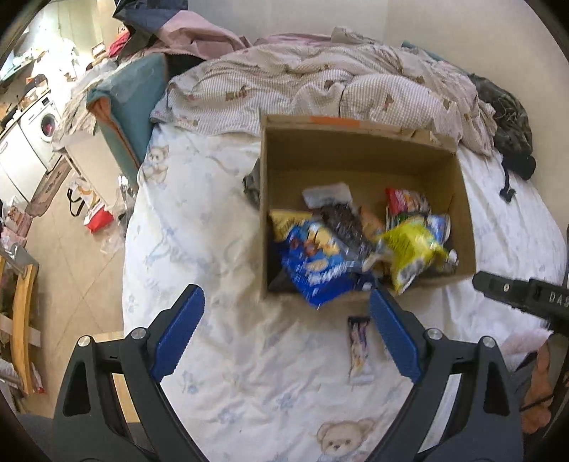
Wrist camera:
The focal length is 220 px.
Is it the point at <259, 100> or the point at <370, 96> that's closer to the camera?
the point at <370, 96>

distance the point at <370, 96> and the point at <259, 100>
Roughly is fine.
about 0.28 m

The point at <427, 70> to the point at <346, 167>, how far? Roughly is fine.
about 0.53 m

